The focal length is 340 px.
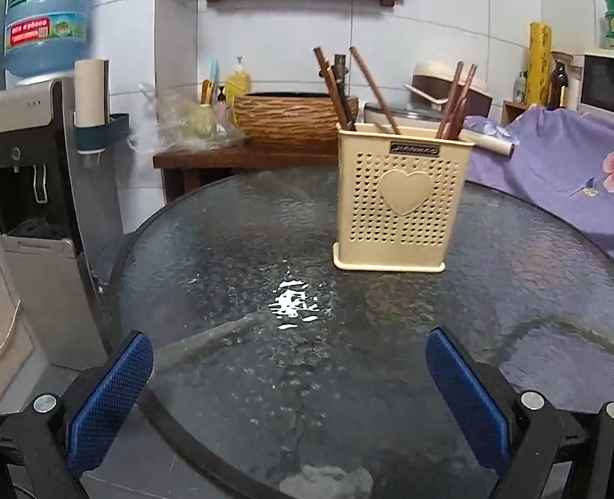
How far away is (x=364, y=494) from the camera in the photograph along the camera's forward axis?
0.550 feet

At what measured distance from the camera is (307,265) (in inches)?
15.85

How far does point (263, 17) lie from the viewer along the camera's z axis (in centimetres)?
106.9

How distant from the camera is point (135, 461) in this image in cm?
74.2

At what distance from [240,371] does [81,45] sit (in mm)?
954

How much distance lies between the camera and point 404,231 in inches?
14.47

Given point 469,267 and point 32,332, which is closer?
point 469,267

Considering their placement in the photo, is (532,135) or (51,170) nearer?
(51,170)

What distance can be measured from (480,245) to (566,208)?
1.571ft

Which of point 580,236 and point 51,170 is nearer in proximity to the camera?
point 580,236

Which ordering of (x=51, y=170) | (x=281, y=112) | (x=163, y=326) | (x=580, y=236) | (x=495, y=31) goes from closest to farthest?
(x=163, y=326)
(x=580, y=236)
(x=51, y=170)
(x=281, y=112)
(x=495, y=31)

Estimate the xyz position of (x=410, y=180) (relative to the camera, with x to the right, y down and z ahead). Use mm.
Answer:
(107, -70, 335)

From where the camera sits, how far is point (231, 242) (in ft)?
1.466

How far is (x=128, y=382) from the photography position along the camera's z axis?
8.9cm

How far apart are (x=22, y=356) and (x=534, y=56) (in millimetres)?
2191

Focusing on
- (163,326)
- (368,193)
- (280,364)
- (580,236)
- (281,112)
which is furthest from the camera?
(281,112)

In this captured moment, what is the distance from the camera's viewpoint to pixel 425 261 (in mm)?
387

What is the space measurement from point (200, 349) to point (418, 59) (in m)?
1.324

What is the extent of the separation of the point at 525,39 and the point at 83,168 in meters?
1.755

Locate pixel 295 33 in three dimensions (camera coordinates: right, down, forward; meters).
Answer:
(-0.035, -0.812, 1.104)

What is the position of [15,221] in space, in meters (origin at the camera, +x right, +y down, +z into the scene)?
(-0.852, -0.071, 0.732)

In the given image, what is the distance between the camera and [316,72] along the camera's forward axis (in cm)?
118.3

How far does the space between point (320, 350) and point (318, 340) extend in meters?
0.012
